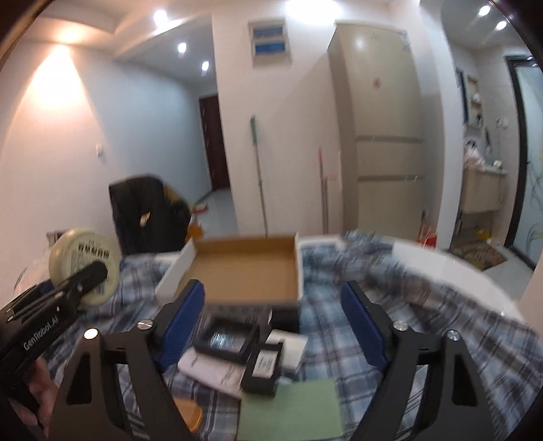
I want the one farther from the camera, the open cardboard box seen at 244,268 or the small black box seen at 265,368.
Answer:
open cardboard box
Depth check: is the spot at 364,280 in front of the white remote seen at 210,371 from the camera's point of view? Yes or no?
Answer:
No
Estimate the distance from the camera to the spot at 273,116. Report lengths in centimetres.
Answer:
149.0
From where this photo was taken, how far away is the spot at 205,220? Report lengths in centimetres.
Answer:
286.4
Is the spot at 198,72 less than 100 centimetres away from where the picture was taken? Yes or no?
Answer:
No
How far does the spot at 260,346 lie from the point of view of this shot? Report lengths in centimetres.
Answer:
20.3
How far into the scene is the spot at 243,197, counting from the camera? Report lengths in centimetres.
Answer:
177.2
